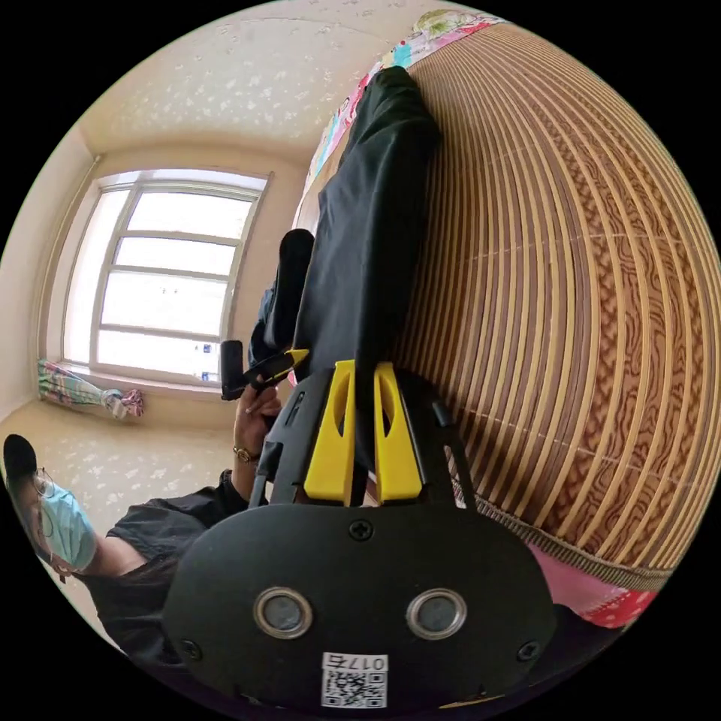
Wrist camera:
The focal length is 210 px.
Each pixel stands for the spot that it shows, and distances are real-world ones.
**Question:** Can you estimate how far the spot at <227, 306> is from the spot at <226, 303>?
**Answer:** 3 cm

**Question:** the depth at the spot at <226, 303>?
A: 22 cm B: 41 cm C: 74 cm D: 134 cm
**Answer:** D

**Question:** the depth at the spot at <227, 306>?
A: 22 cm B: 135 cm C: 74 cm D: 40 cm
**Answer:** B

